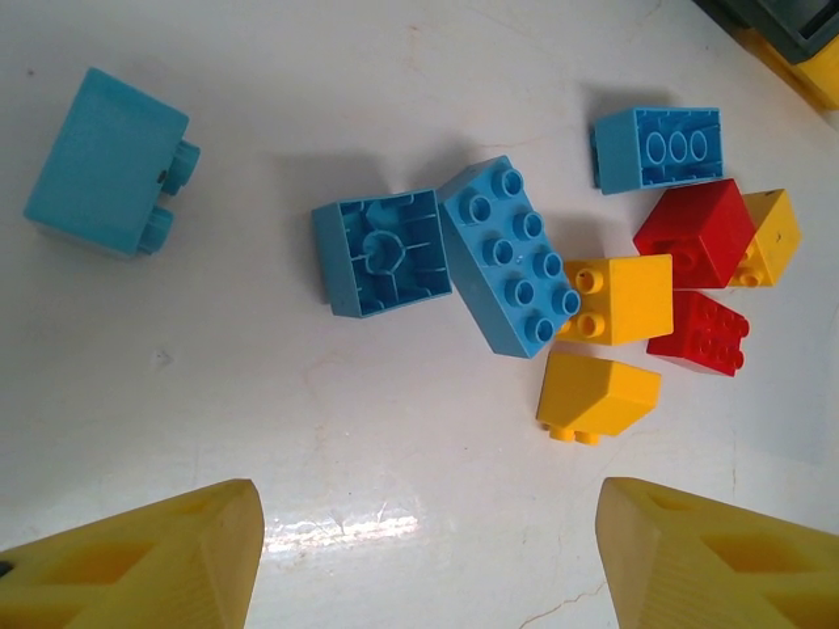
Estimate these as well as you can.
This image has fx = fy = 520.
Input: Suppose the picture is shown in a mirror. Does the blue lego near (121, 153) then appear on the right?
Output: Yes.
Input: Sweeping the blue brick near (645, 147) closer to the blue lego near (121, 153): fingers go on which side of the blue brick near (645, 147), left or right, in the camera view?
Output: Right.
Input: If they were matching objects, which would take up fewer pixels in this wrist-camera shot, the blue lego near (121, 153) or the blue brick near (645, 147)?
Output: The blue brick.
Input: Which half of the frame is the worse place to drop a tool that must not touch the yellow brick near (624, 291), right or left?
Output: Right.
